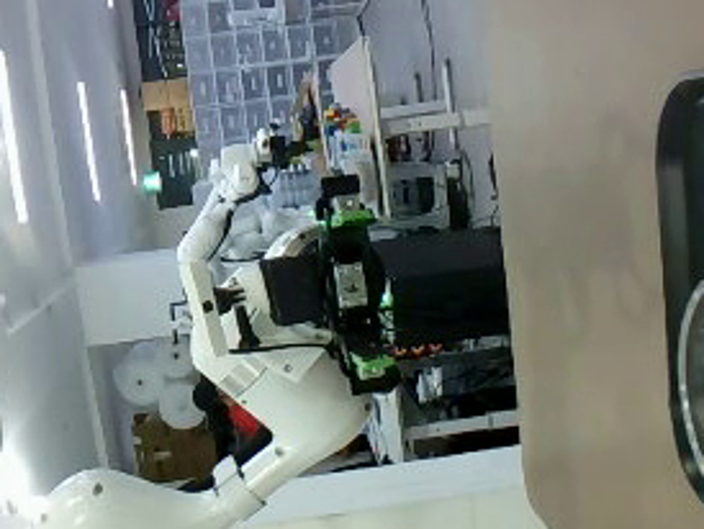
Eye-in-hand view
What is the distance between the camera and the spot at column 463, row 409?
350.0 cm

i need the depth for the spot at column 561, row 270
82.8 cm

the spot at column 75, row 8 or the spot at column 628, row 32 nearer to camera
The spot at column 628, row 32

what depth is the spot at column 659, row 340 at
62.7 cm

What's the as-the-crow-flies distance from the spot at column 669, row 440 to the spot at column 75, row 8?
613.9 cm

How far into the scene is the spot at column 669, row 440, counting from the camera?
62.7 cm

What is the Euclidean distance between the spot at column 628, row 32 and the spot at column 561, row 270?
27.8 cm

Say whether the spot at column 574, row 29 is located less than 100 cm from the camera that shot this.
Yes

